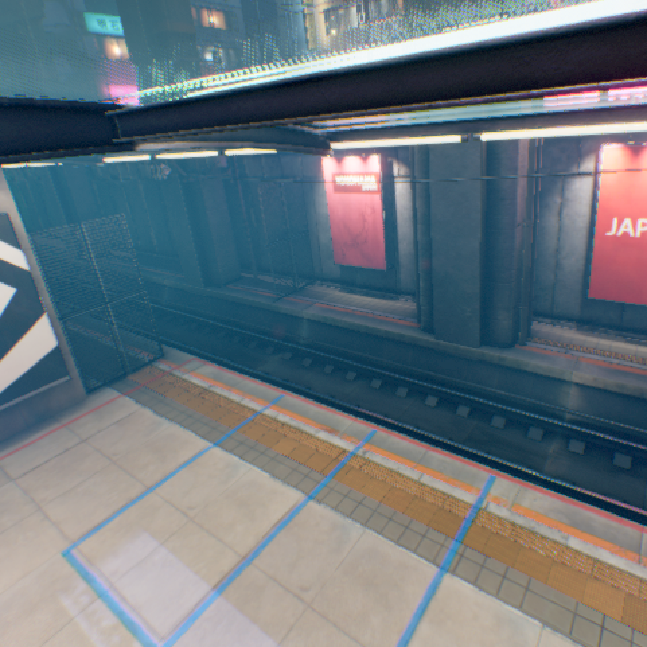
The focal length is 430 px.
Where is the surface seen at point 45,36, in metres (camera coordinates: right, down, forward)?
(-15.95, -16.66, 25.38)

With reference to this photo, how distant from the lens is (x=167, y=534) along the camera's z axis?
854cm

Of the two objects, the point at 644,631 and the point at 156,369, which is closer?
the point at 644,631

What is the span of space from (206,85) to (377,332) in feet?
113

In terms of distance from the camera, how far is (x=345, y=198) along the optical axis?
651 inches

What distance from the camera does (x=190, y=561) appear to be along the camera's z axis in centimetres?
795

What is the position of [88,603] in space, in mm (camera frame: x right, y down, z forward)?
(-3682, 4407, 7589)

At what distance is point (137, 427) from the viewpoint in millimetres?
11783

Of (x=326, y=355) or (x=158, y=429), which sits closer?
(x=158, y=429)

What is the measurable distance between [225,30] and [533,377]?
4216 centimetres

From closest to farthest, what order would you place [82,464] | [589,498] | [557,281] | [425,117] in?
[589,498]
[82,464]
[425,117]
[557,281]

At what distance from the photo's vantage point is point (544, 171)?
12101mm

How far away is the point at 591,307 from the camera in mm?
12840

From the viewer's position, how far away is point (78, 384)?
13.2 metres

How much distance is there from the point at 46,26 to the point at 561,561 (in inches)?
1576

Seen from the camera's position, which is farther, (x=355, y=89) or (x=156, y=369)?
(x=156, y=369)

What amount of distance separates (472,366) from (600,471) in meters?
4.50

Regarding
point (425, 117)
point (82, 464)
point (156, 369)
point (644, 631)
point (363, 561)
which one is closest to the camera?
point (644, 631)

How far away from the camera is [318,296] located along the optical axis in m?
18.7

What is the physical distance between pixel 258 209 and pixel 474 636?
18.6 meters

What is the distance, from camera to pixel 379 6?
2711 cm

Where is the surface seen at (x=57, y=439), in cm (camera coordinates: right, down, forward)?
(-663, 285, 1181)

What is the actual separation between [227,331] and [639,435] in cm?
1519
